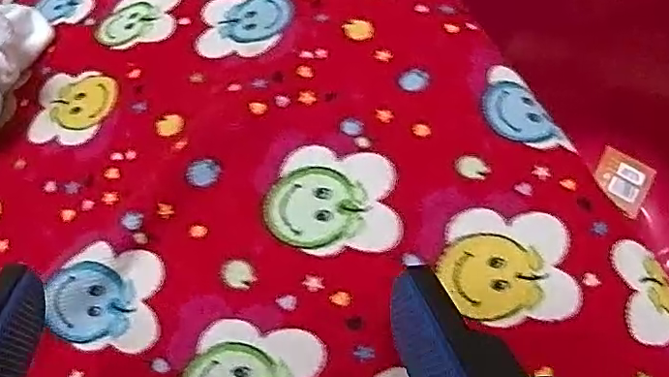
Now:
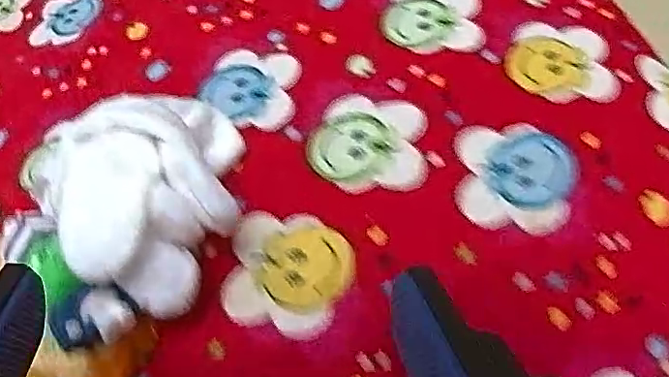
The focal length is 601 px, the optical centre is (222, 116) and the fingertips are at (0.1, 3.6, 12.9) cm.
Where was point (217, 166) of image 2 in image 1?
[33, 47]
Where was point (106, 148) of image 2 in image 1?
out of view
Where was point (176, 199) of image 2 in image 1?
out of view
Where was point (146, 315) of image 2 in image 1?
out of view
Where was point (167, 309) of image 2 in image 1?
out of view
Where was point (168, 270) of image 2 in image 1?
out of view
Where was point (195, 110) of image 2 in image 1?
[16, 10]
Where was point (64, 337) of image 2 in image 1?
out of view
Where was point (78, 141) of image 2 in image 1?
out of view
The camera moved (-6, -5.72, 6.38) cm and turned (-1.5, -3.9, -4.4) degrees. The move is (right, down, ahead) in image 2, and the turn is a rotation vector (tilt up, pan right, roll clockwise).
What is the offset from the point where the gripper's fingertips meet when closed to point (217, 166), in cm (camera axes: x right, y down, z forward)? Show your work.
In image 1: (33, 47)
Lens distortion: small
Corrected for the turn = (33, 47) rotated by (1.5, 3.9, 4.4) degrees = (83, 20)
Shift in y = 20 - 166 = -146 px
Pixels from centre = 20 - 116 = -96 px
Depth = (focal length × move down - pixels from centre × move ahead) / shift = (601 × (-5.72) - (-96) × 6.38) / (-146) = (-3437.72 - (-612.48)) / (-146) = -2825.24 / (-146) = 19.4 cm
Right of the camera = (x - centre x) × depth / focal length = (217 - 222) × 19.4 / 601 = -0.2 cm
Down from the camera = (y - centre y) × depth / focal length = (166 - 116) × 19.4 / 601 = 1.6 cm
Offset = (right, down, depth) - fingertips = (-0.2, 1.6, 19.4) - (0.1, 3.6, 12.9) = (-0.3, -2.0, 6.5) cm
Between the fingers? no
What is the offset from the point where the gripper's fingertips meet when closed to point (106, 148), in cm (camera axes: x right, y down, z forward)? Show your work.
In image 1: out of view, so can't triangulate
Depth ≈ 15.3 cm
Right of the camera = (x - centre x) × depth / focal length = (106 - 222) × 15.3 / 601 = -3.0 cm
Down from the camera = (y - centre y) × depth / focal length = (148 - 116) × 15.3 / 601 = 0.8 cm
Offset = (right, down, depth) - fingertips = (-3.0, 0.8, 15.3) - (0.1, 3.6, 12.9) = (-3.1, -2.8, 2.4) cm
Between the fingers? no
